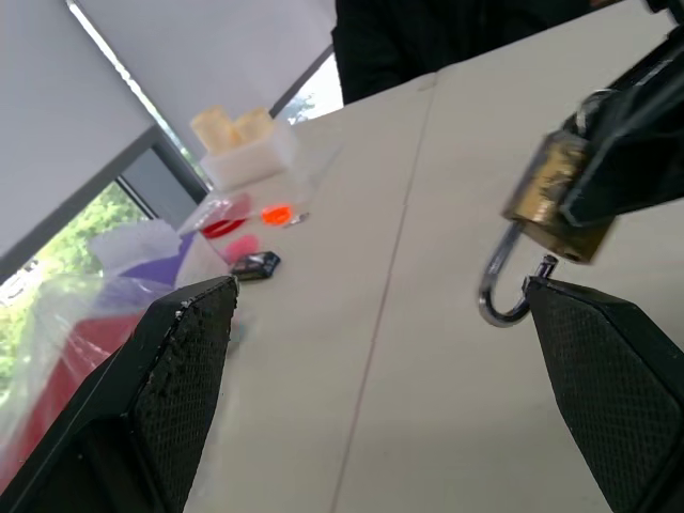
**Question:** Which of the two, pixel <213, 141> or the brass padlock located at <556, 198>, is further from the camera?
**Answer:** pixel <213, 141>

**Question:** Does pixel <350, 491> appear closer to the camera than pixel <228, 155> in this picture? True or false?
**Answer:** true

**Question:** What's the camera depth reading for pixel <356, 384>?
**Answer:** 265 mm

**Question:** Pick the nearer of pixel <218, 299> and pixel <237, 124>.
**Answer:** pixel <218, 299>

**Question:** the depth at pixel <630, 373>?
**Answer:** 64 mm

